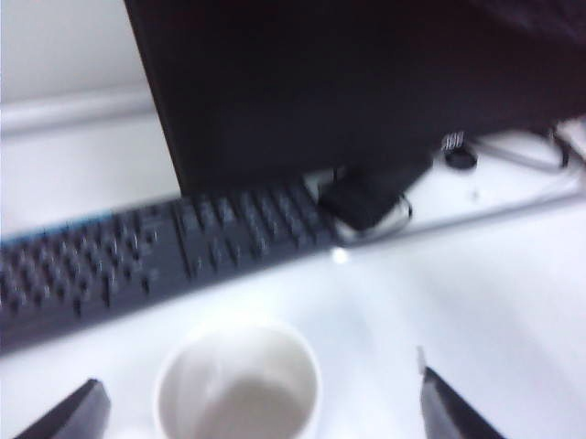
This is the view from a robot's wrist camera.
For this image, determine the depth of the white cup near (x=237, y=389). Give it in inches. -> 11.1
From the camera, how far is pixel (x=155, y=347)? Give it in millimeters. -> 357
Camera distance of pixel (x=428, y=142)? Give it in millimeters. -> 406
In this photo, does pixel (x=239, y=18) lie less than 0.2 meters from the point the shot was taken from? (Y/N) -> N.
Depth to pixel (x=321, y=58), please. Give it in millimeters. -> 310
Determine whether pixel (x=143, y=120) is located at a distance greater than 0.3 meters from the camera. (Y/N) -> Y.
